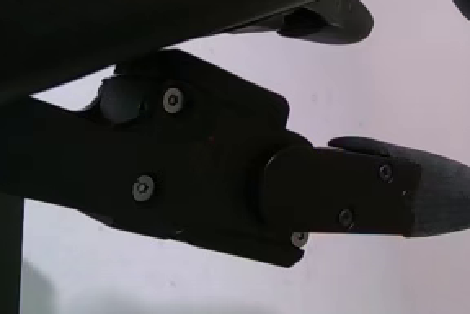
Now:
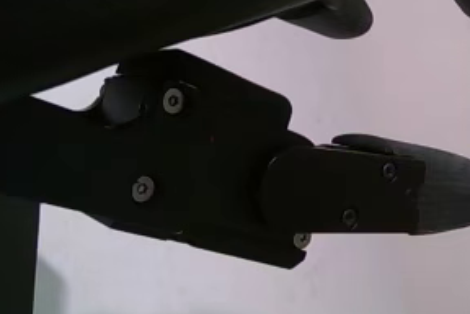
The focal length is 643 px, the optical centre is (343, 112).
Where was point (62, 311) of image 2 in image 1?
[53, 313]
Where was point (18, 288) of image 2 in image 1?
[2, 306]
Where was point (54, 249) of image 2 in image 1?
[43, 251]
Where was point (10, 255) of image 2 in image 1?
out of view
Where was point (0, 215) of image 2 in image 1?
out of view
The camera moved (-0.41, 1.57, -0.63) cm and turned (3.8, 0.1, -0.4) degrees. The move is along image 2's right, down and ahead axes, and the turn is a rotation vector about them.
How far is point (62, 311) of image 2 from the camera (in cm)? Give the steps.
In image 1: (53, 313)
Lens distortion: small
With the camera's turn undone = (53, 313) rotated by (-3.8, -0.1, 0.4) degrees = (43, 359)
Shift in y = 359 - 311 = 48 px
Pixels from centre = 359 - 112 = 247 px
Depth = (focal length · move down - pixels from centre · move ahead) / shift = (643 · 1.57 - 247 · (-0.63)) / 48 = (1009.51 - (-155.61)) / 48 = 1165.12 / 48 = 24.3 cm
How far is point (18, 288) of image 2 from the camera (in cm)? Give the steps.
In image 1: (2, 306)
Lens distortion: small
With the camera's turn undone = (2, 306) rotated by (-3.8, -0.1, 0.4) degrees = (-9, 351)
Shift in y = 351 - 288 = 63 px
Pixels from centre = 351 - 112 = 239 px
Depth = (focal length · move down - pixels from centre · move ahead) / shift = (643 · 1.57 - 239 · (-0.63)) / 63 = (1009.51 - (-150.57)) / 63 = 1160.08 / 63 = 18.4 cm
